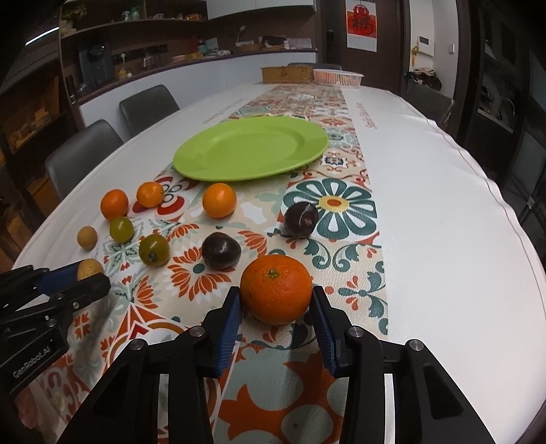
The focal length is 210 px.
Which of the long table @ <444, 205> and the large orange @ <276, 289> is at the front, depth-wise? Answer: The large orange
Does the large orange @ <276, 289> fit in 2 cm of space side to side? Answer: No
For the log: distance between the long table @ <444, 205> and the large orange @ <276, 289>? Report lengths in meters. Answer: 0.229 m
